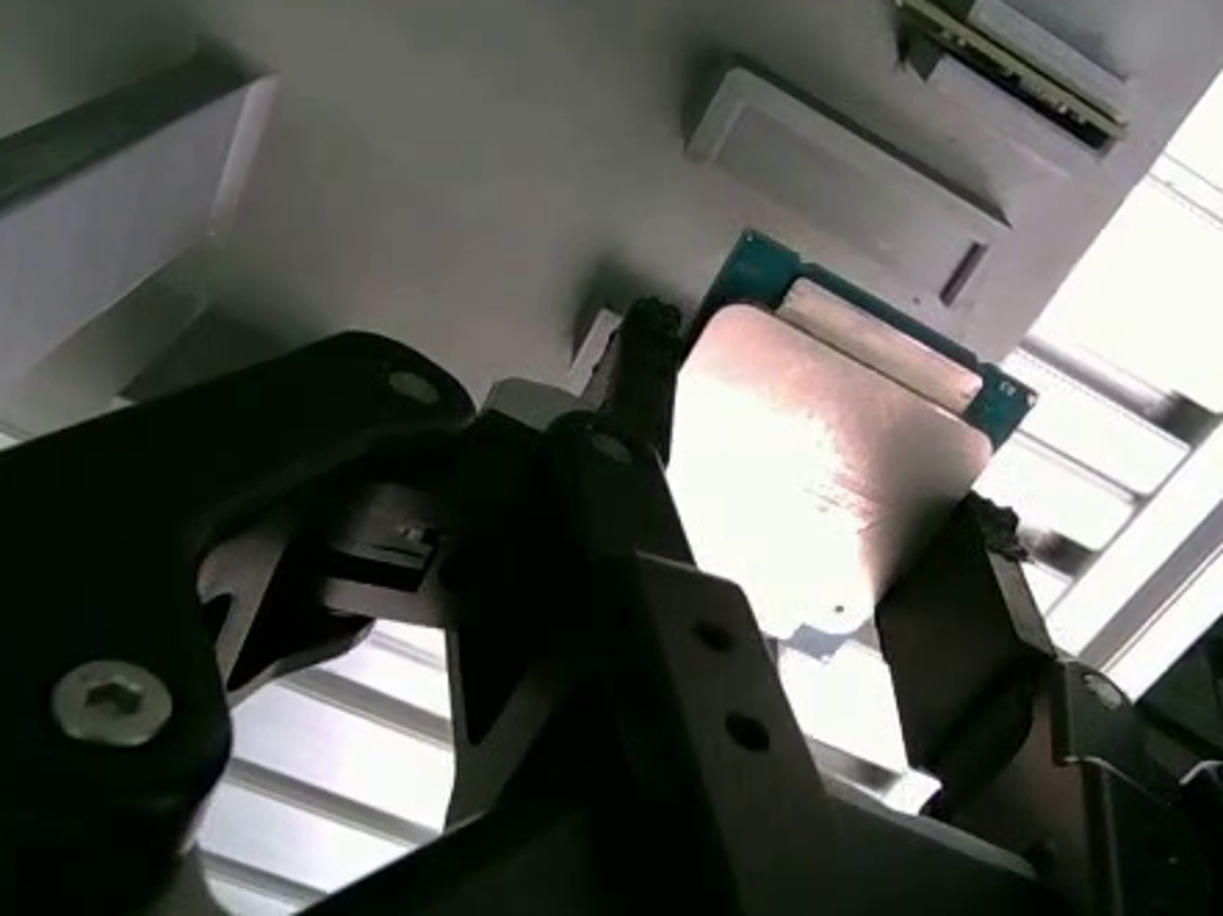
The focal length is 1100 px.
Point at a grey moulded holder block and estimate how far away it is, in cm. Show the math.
Position in the image: (765, 136)
Endpoints: (706, 104), (983, 261)
Size in the image = √((983 − 706)² + (261 − 104)²) = 318 px
True size ≈ 5.5 cm
Depth = focal length × true size / size in the image = 1100 × 5.5 / 318 = 19.0 cm
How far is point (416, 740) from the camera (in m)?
0.283
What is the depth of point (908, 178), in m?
0.186
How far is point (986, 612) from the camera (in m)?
0.134
